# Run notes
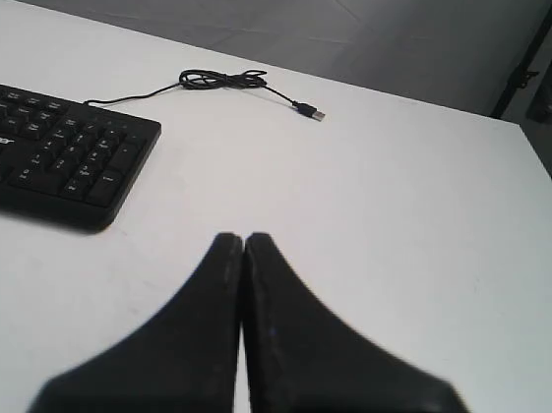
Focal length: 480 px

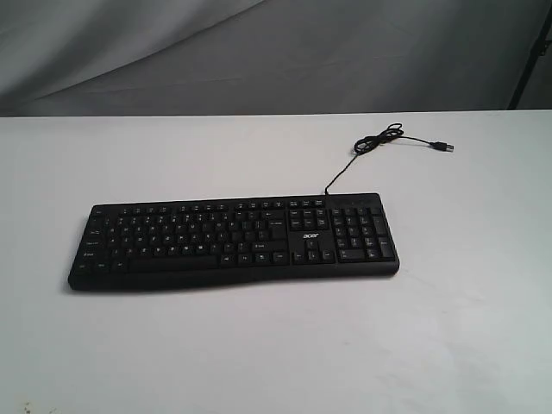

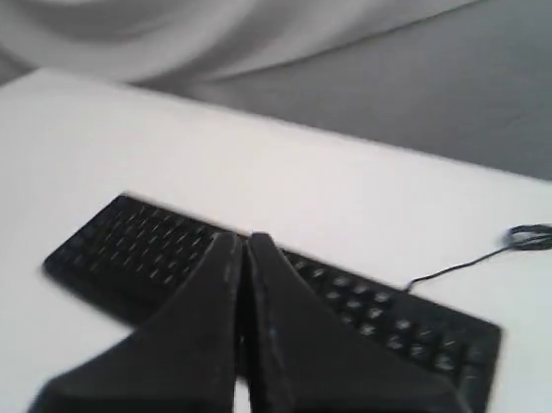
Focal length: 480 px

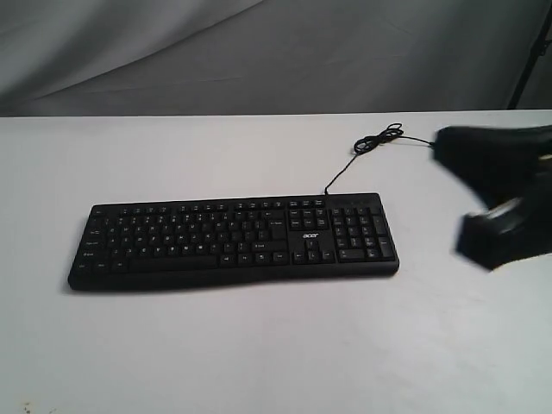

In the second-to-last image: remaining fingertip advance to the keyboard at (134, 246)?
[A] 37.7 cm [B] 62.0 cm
[A]
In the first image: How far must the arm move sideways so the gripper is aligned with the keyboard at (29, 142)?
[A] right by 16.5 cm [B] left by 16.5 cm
[B]
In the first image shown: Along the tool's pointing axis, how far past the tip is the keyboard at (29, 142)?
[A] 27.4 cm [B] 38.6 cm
[A]
